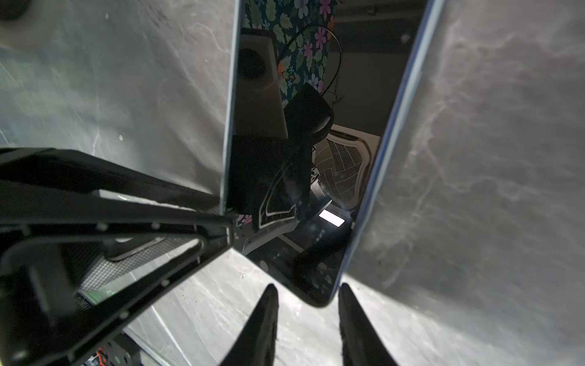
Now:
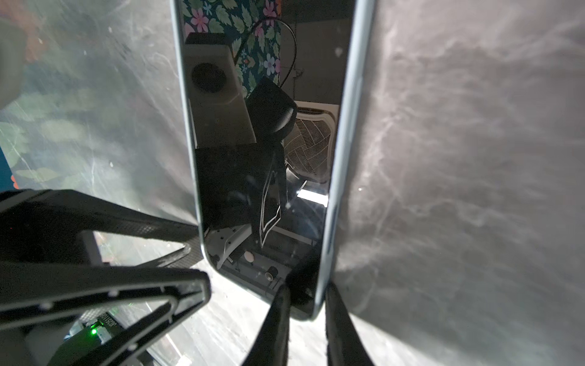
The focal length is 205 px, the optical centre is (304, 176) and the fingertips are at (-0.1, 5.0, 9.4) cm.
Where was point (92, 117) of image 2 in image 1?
[104, 86]
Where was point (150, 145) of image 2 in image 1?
[174, 118]
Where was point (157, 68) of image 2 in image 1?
[197, 38]
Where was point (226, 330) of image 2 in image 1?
[237, 312]
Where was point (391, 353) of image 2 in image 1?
[415, 324]
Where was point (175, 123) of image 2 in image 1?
[209, 96]
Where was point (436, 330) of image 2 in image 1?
[462, 298]
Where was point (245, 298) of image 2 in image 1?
[264, 278]
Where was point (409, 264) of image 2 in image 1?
[443, 237]
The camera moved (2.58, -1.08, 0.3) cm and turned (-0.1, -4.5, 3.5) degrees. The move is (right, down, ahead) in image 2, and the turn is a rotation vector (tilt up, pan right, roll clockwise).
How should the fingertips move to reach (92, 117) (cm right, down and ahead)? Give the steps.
Same point in image 1: (104, 86)
Lens distortion: small
Without the rotation = (104, 86) rotated by (0.1, 4.5, -3.5) degrees = (129, 103)
Parallax in x = 129 - 92 = 37 px
Pixels from centre = 129 - 304 = -175 px
Depth = (focal length * move right - pixels from centre * move ahead) / parallax = (205 * 2.58 - (-175) * 0.3) / 37 = (528.9 - (-52.5)) / 37 = 581.4 / 37 = 15.7 cm
Right of the camera: about -16.3 cm
Down from the camera: about -4.2 cm
From the fingertips = (right, down, depth) - fingertips = (-16.3, -4.2, 15.7) - (-0.1, 5.0, 9.4) = (-16.2, -9.2, 6.3) cm
Is that point where the fingertips would close? no
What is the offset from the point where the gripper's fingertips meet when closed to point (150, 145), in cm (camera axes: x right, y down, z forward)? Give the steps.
Same point in image 1: (174, 118)
Lens distortion: small
Without the rotation = (174, 118) rotated by (0.1, 4.5, -3.5) degrees = (192, 127)
Parallax in x = 192 - 150 = 42 px
Pixels from centre = 192 - 304 = -112 px
Depth = (focal length * move right - pixels from centre * move ahead) / parallax = (205 * 2.58 - (-112) * 0.3) / 42 = (528.9 - (-33.6)) / 42 = 562.5 / 42 = 13.4 cm
Right of the camera: about -10.2 cm
Down from the camera: about -1.9 cm
From the fingertips = (right, down, depth) - fingertips = (-10.2, -1.9, 13.4) - (-0.1, 5.0, 9.4) = (-10.1, -6.9, 4.0) cm
Is that point where the fingertips would close? no
